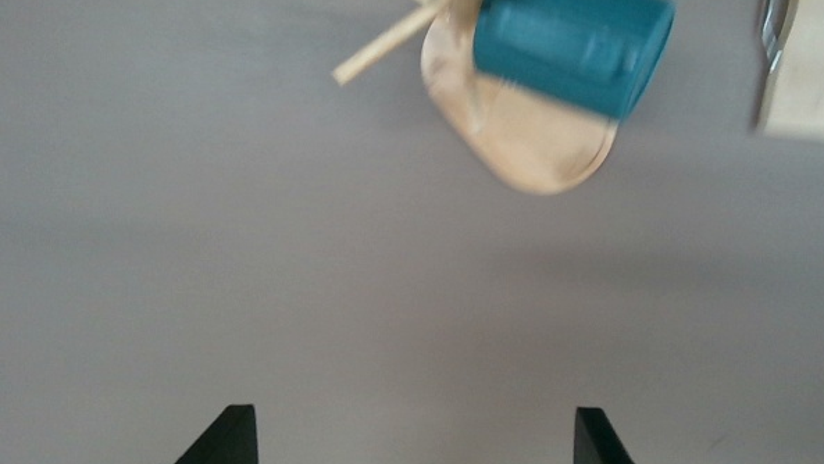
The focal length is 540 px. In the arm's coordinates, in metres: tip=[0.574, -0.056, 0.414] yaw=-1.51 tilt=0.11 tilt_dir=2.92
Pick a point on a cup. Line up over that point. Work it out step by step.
Cup: pixel (570, 27)
Where the gripper would land: (450, 219)
Offset right in the picture ≈ 0.072 m
Offset up in the picture ≈ 0.144 m
Picture right, in the arm's axes = (cos(yaw), sin(yaw)) = (cos(-1.51), sin(-1.51)) = (0.061, -0.998)
Picture up, in the arm's axes = (-sin(yaw), cos(yaw)) = (0.998, 0.061)
Move = offset right × picture right + offset up × picture up = 0.072 × (0.061, -0.998) + 0.144 × (0.998, 0.061) = (0.148, -0.063) m
Goal = tip + move = (0.574, -0.056) + (0.148, -0.063) = (0.722, -0.119) m
Length of the move = √(0.148² + (-0.063)²) = 0.161 m
Lined up already (within 0.02 m)? 0.161 ≥ 0.02, so no
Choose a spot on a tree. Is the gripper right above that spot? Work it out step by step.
Tree: pixel (523, 141)
Where the gripper would land: (450, 219)
Offset right in the picture ≈ 0.075 m
Offset up in the picture ≈ 0.082 m
Picture right, in the arm's axes = (cos(yaw), sin(yaw)) = (cos(-1.51), sin(-1.51)) = (0.061, -0.998)
Picture up, in the arm's axes = (-sin(yaw), cos(yaw)) = (0.998, 0.061)
Move = offset right × picture right + offset up × picture up = 0.075 × (0.061, -0.998) + 0.082 × (0.998, 0.061) = (0.086, -0.070) m
Goal = tip + move = (0.574, -0.056) + (0.086, -0.070) = (0.660, -0.126) m
Length of the move = √(0.086² + (-0.070)²) = 0.111 m
Lined up (within 0.02 m)? 0.111 ≥ 0.02, so no
